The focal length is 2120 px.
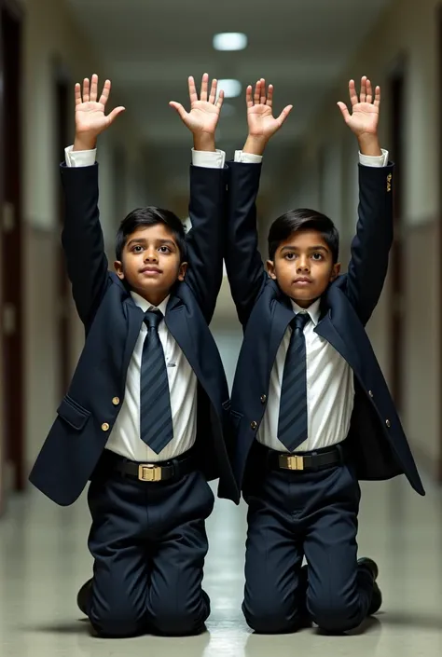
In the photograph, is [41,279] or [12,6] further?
[41,279]

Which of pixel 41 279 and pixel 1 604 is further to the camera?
pixel 41 279

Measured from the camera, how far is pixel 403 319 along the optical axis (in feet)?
45.8

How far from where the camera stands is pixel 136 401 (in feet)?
18.3

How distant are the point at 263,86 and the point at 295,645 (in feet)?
4.99

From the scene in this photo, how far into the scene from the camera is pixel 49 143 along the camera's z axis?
41.9 feet

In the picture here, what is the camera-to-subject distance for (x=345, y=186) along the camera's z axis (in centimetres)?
1984

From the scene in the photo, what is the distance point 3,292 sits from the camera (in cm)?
941

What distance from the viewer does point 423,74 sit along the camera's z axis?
39.1 feet

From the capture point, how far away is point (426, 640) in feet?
18.4

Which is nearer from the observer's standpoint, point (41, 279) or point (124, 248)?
point (124, 248)

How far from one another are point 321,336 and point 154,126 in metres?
22.4

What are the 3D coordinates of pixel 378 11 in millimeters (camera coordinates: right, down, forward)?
(1115, -2249, 15016)

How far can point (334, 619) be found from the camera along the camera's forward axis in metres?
5.56

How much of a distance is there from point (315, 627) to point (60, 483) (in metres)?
0.82

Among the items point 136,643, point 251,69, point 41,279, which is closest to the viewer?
point 136,643

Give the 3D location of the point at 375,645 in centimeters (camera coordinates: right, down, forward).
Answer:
(40, 82, 548)

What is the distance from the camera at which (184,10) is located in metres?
14.8

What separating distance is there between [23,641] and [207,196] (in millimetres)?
1284

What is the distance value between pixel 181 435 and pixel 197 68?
14.2 metres

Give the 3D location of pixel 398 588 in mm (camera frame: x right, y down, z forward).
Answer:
(566, 829, 6746)

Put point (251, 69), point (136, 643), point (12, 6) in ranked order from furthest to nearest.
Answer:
1. point (251, 69)
2. point (12, 6)
3. point (136, 643)

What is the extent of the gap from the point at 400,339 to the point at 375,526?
5.95 meters
